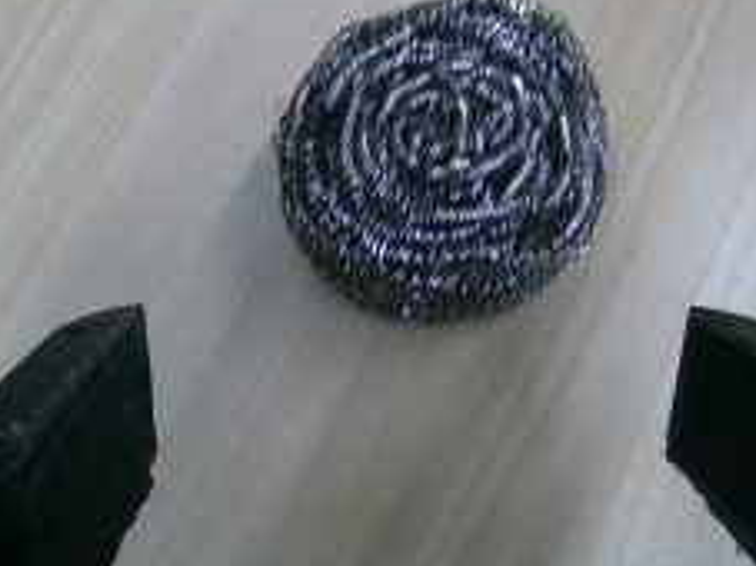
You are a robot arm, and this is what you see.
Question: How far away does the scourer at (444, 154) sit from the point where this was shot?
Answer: I'd estimate 4.6 inches.

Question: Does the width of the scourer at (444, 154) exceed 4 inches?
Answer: no

